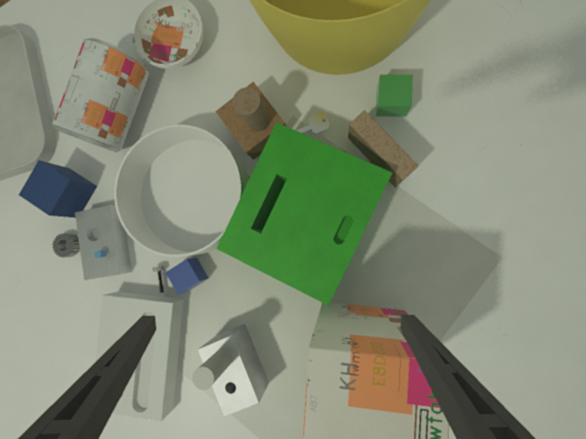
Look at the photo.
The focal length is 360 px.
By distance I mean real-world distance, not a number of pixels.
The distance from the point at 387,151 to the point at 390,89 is 75 mm.
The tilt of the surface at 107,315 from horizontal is 0 degrees.
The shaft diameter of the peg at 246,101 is 27 mm.
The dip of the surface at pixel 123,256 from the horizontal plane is 90 degrees.
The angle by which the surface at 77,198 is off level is 90 degrees.
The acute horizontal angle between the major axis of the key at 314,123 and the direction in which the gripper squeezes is 22 degrees.
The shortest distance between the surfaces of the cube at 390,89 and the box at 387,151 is 19 mm.
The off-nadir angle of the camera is 8 degrees.
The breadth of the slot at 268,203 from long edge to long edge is 12 mm.
